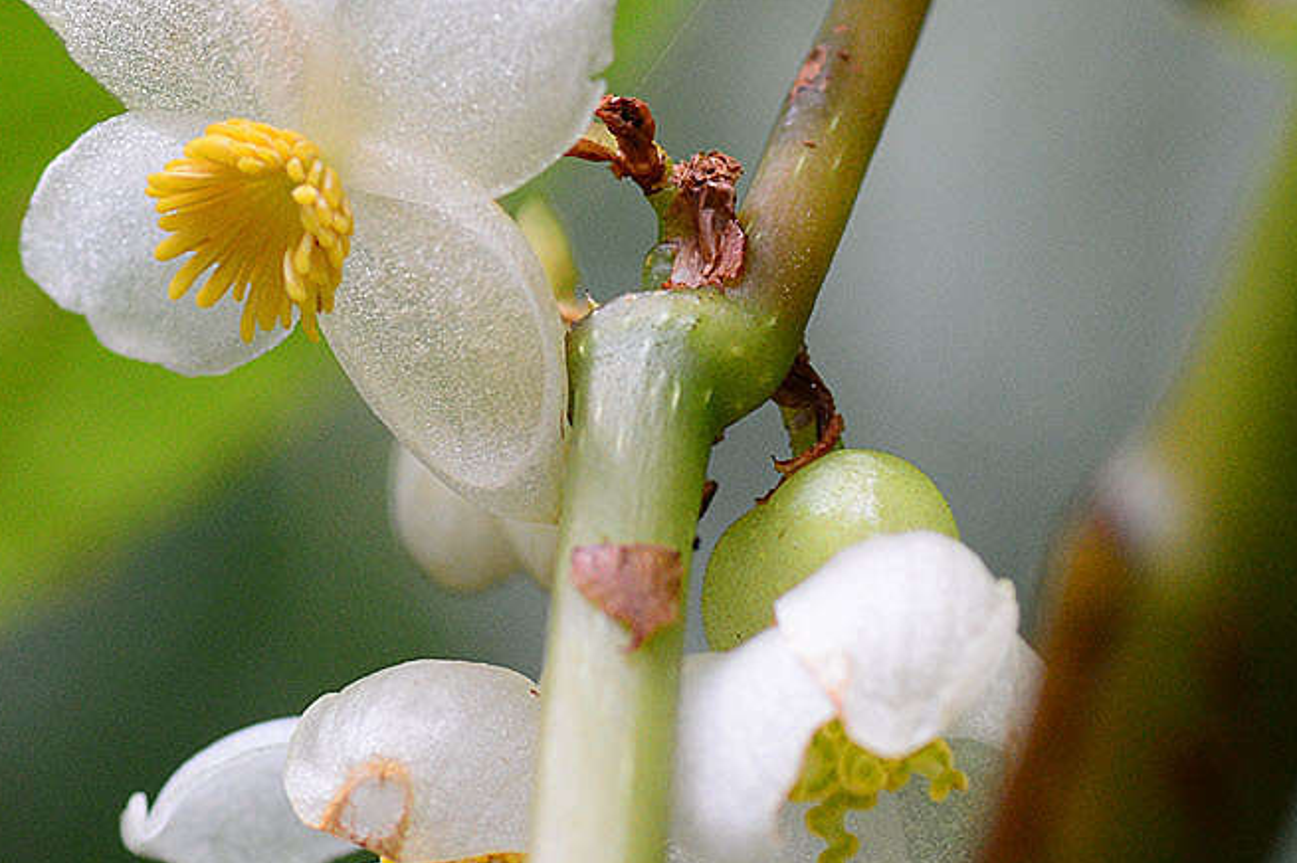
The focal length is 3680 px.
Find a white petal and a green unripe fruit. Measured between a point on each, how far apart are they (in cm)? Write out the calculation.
White petal: at (454, 335), depth ≈ 14.3 cm
Green unripe fruit: at (810, 535), depth ≈ 14.4 cm
Offset across the image ≈ 1.6 cm
Depth offset = 14.4 - 14.3 = 0.1 cm
Distance = √(offset across the image² + depth offset²) = √(1.6² + 0.1²) = 1.6 cm
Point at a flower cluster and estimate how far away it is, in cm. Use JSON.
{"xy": [472, 402], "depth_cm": 14.2}
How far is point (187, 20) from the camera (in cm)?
14.9
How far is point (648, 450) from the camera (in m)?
0.136
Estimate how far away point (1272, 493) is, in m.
0.138
